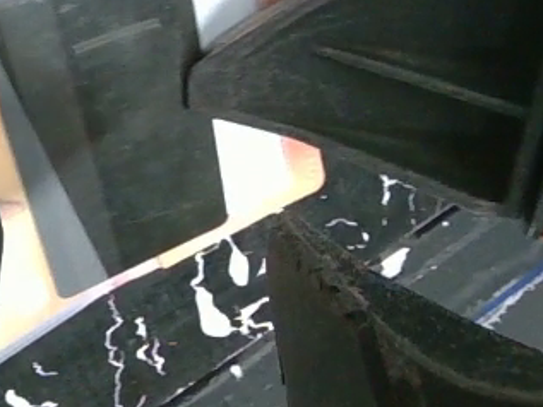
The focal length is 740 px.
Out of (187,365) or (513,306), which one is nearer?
(187,365)

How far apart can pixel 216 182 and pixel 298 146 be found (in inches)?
1.11

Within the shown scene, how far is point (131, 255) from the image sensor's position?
0.20 metres

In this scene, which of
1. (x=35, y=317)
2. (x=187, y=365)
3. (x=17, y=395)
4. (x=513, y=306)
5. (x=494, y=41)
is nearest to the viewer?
(x=494, y=41)

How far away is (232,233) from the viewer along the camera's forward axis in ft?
0.74

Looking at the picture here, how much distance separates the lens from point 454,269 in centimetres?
31.9

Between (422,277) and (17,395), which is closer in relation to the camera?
(17,395)

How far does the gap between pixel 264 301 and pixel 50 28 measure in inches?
5.20

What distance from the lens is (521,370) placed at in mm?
75

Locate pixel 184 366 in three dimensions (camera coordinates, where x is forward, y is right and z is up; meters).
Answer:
(0.253, -0.030, -0.054)

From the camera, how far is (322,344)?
0.11 meters

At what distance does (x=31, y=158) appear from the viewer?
6.76 inches

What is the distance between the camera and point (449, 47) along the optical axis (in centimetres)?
15.6

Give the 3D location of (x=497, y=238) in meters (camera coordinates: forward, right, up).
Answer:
(0.325, 0.090, -0.013)

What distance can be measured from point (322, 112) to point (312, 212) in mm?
81

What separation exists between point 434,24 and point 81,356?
142 millimetres

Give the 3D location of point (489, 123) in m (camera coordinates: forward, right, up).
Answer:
(0.159, 0.043, 0.017)

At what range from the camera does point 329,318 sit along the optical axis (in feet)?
0.33

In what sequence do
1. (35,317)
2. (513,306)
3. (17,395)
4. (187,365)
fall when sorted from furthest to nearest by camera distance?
(513,306) → (187,365) → (17,395) → (35,317)

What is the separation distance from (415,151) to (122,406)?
13.6 cm

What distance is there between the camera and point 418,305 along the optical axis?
10.0 cm

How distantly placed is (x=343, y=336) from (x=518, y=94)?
76mm

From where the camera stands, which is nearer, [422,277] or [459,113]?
[459,113]
